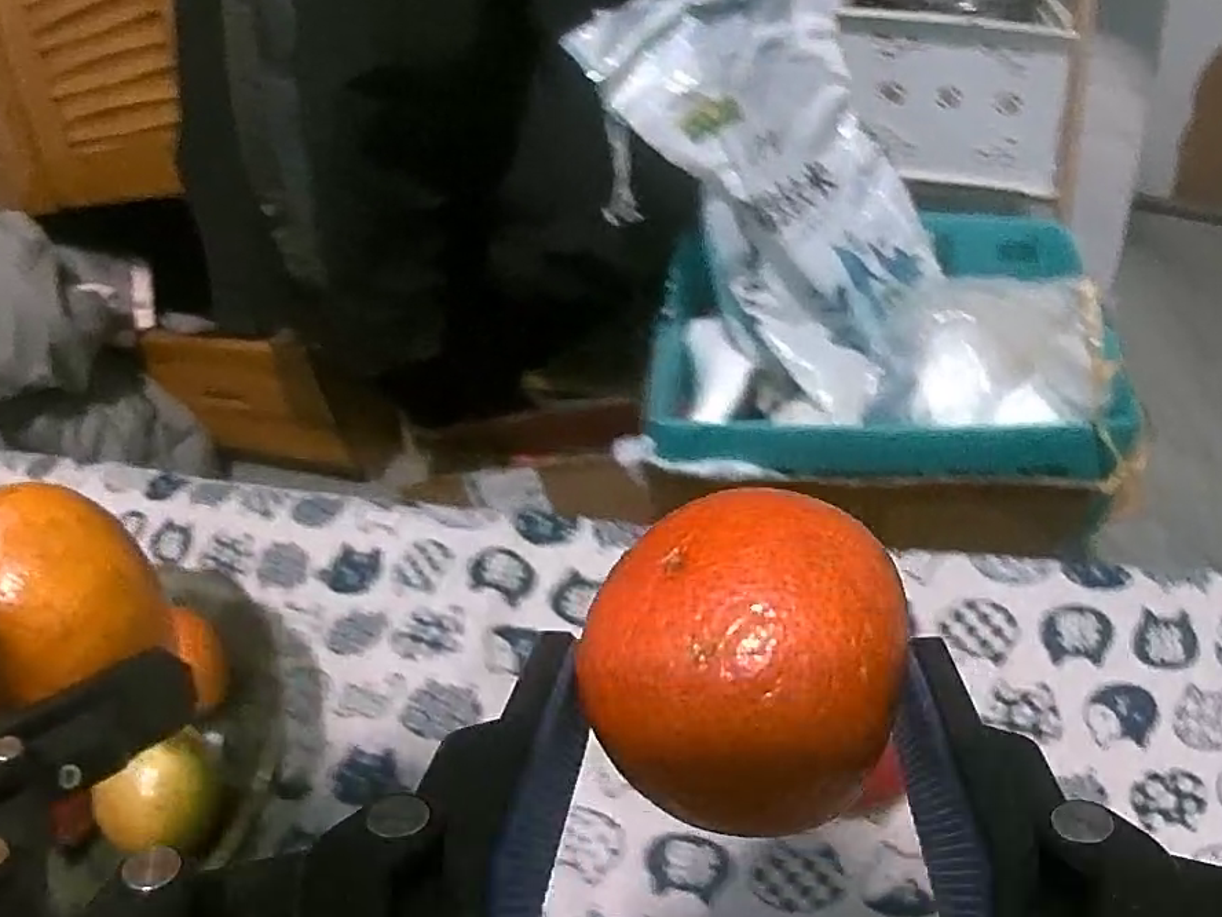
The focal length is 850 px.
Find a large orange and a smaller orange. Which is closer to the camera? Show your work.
Large orange: pixel (741, 660), depth ≈ 9.1 cm
Smaller orange: pixel (197, 640), depth ≈ 38.4 cm
Depths: 9.1 < 38.4
Closer to the camera: large orange
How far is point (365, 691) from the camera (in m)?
0.397
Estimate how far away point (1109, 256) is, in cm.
114.9
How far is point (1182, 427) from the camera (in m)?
1.099
